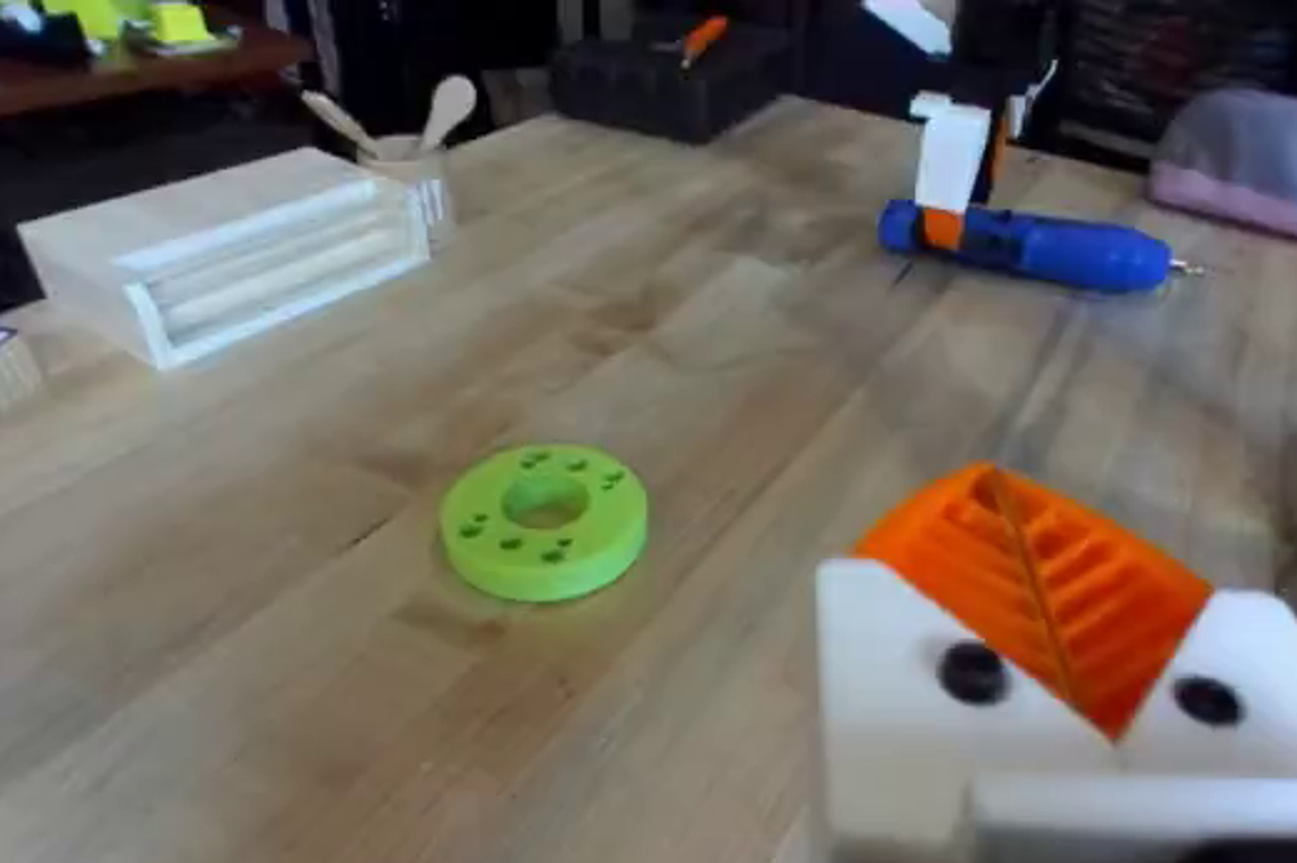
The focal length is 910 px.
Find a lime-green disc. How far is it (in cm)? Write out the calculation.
Pixel: (544, 510)
Edges: (440, 522), (644, 522)
Size in the image = 644 - 440 = 204 px
Real size: about 8.8 cm
Distance = focal length * real size / size in the image = 910 * 8.8 / 204 = 39.3 cm
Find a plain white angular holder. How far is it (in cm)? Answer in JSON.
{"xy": [190, 263], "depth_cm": 51.5}
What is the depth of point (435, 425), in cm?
47.9
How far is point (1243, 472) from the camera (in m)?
0.497
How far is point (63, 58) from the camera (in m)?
1.246
